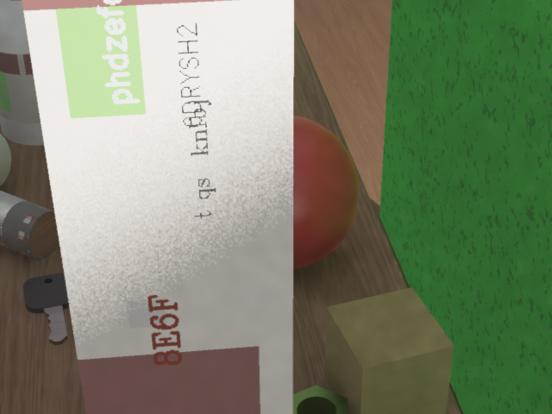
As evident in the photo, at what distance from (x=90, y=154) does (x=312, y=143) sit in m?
0.28

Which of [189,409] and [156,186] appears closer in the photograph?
[156,186]

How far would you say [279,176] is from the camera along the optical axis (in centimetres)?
22.5

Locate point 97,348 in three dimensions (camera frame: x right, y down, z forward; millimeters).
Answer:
(-42, 33, 247)

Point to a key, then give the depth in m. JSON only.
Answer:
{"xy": [48, 303], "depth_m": 0.503}

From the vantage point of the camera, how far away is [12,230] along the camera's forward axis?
0.52 metres

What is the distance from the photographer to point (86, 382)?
0.25m

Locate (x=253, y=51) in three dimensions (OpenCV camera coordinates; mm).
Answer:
(-4, -31, 207)

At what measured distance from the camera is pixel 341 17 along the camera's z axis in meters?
2.34

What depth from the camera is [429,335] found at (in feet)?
1.40

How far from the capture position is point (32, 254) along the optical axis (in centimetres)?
52.6

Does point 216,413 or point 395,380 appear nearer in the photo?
point 216,413

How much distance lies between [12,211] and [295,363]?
166 mm

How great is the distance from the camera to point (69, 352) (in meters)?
0.48

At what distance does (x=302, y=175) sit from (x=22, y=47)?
0.20 m

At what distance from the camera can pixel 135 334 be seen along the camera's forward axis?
0.24 metres

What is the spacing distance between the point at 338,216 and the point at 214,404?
241 millimetres

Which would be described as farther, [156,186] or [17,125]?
[17,125]
